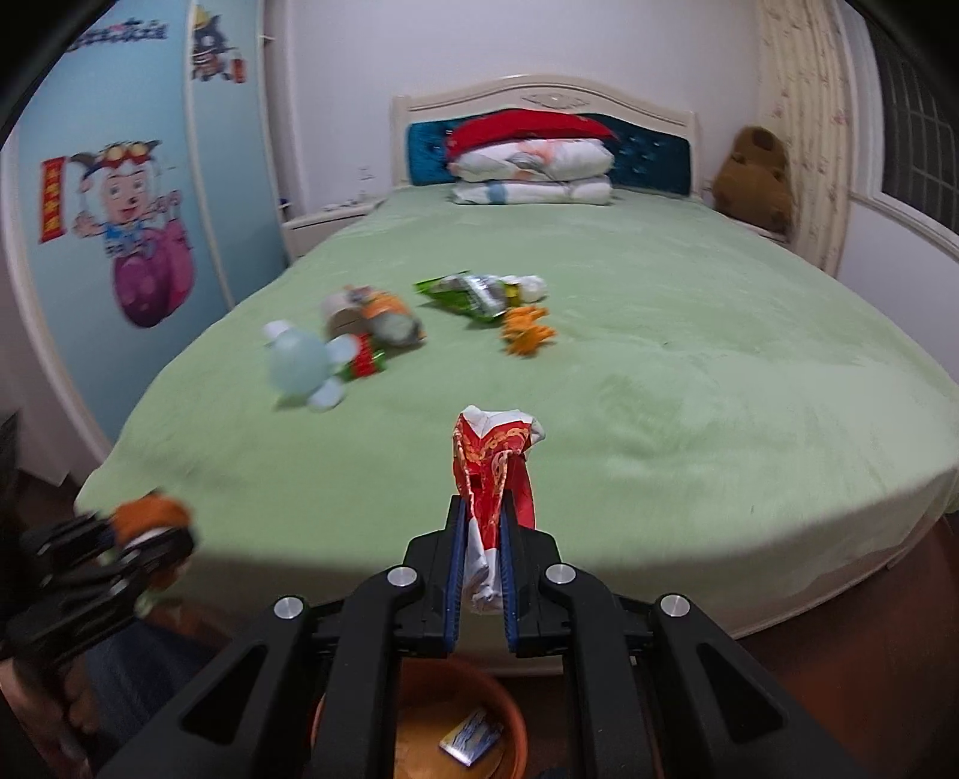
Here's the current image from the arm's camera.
The physical width of the orange scrap comes out to 1.8 in.
Comparing the orange scrap with the green snack bag, the nearer to the camera is the orange scrap.
From the viewpoint of this photo, the orange bin is 12.2 in away.
